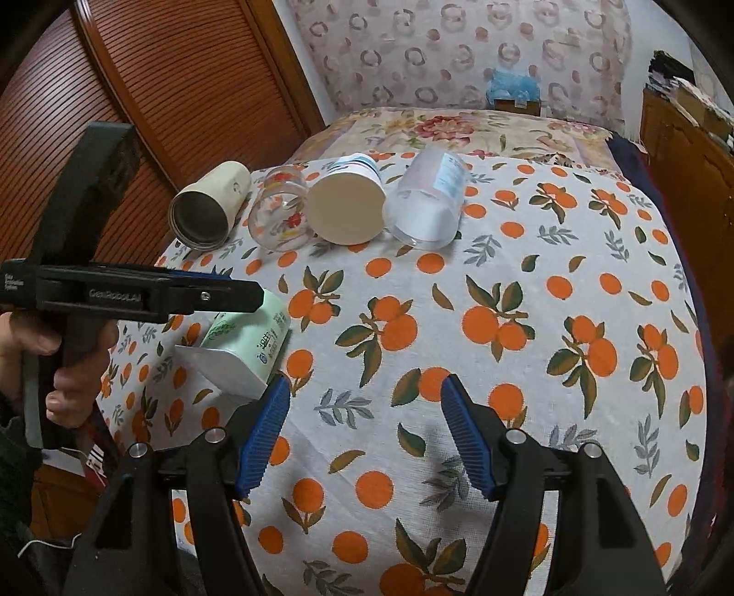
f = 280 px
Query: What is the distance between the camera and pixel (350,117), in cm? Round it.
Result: The depth is 119 cm.
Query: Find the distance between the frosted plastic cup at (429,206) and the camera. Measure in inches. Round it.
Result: Looks like 9 in.
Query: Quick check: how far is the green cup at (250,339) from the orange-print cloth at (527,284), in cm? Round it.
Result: About 19 cm, straight-line.
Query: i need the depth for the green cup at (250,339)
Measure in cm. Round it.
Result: Close to 16 cm.
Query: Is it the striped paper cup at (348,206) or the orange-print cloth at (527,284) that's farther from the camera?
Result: The striped paper cup is deeper.
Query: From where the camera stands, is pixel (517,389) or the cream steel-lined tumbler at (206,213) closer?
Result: Pixel (517,389), I think.
